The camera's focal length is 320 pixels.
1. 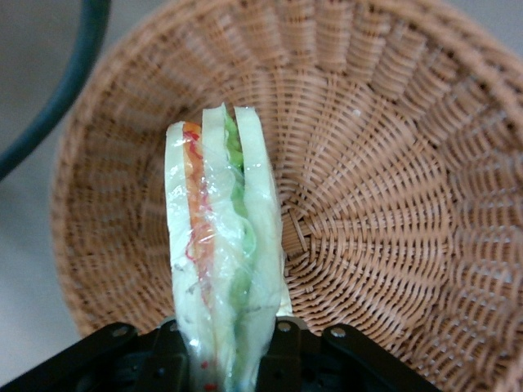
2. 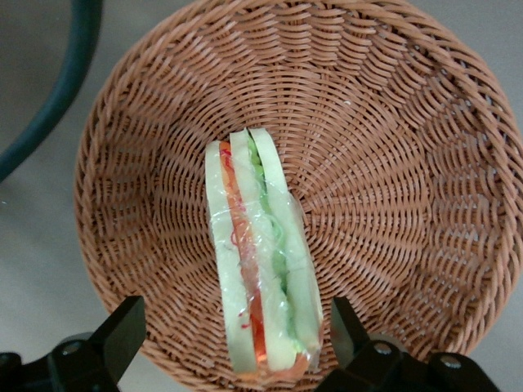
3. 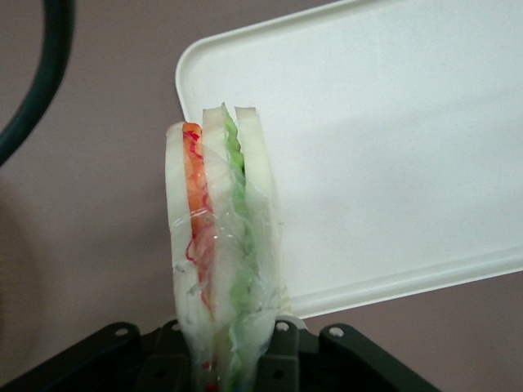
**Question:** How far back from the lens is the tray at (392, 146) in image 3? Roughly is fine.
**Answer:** 284 mm

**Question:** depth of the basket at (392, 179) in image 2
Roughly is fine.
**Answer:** 227 mm

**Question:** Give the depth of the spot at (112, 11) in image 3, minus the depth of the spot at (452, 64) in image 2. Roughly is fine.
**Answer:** 100 mm

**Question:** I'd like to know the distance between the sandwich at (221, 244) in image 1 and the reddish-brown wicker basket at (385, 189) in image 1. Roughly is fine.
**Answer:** 124 mm

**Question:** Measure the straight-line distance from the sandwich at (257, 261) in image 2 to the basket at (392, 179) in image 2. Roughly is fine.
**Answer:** 124 mm

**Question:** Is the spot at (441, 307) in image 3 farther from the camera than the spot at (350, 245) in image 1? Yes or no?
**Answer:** yes

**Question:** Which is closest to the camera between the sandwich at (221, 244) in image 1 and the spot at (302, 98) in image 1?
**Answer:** the sandwich at (221, 244) in image 1

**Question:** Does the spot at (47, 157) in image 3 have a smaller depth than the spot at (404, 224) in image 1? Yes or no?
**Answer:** no

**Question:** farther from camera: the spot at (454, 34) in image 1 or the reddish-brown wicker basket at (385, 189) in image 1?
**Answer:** the reddish-brown wicker basket at (385, 189) in image 1

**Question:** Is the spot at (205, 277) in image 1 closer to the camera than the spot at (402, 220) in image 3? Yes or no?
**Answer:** yes

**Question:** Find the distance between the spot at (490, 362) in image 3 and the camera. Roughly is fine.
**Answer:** 322 mm

